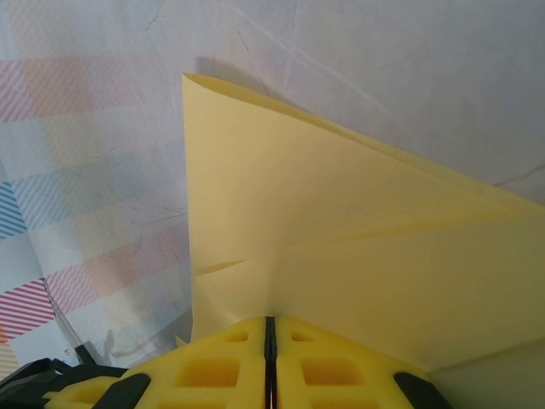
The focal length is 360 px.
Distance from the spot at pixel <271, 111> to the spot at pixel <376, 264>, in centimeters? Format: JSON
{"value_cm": 3}
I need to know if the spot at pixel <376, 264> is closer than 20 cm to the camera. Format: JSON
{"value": true}
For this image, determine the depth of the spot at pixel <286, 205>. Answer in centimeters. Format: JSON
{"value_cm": 8}
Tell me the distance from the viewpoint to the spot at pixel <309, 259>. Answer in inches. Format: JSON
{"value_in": 3}
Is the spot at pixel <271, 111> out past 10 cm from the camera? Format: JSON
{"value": false}
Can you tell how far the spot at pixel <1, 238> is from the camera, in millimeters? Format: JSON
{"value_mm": 547}
